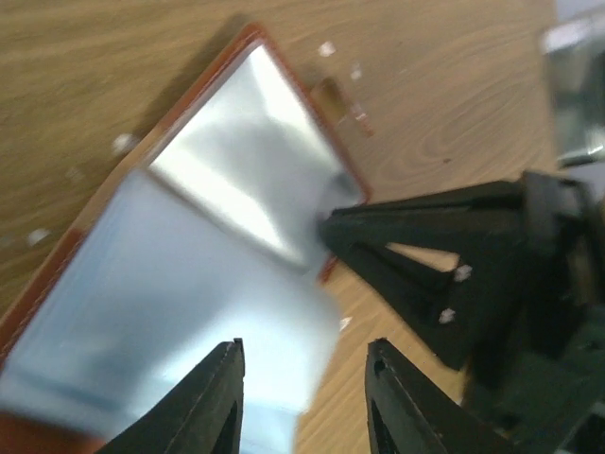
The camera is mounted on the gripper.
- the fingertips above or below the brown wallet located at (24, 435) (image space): Above
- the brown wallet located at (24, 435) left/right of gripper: Left
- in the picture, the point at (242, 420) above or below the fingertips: Below
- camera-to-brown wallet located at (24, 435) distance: 10.2 cm
